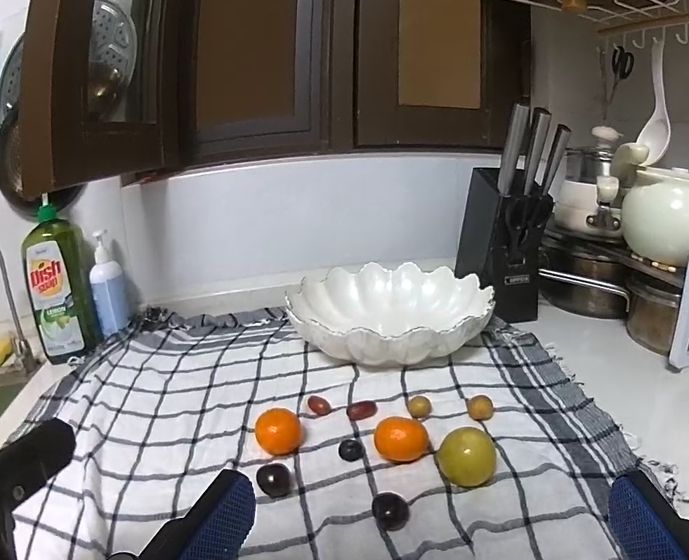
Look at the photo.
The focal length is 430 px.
Q1. I'm trying to figure out if the surface at 375,291 or the surface at 687,405 is closer to the camera. Which?
A1. surface at 687,405

Q2. The surface at 267,103 vs the surface at 65,343: is the first one farther from the camera? Return a boolean.
A2. true

Q3. Estimate how far from the lens the surface at 382,322 is. I need it in cm. A rough figure will do.
A3. 64

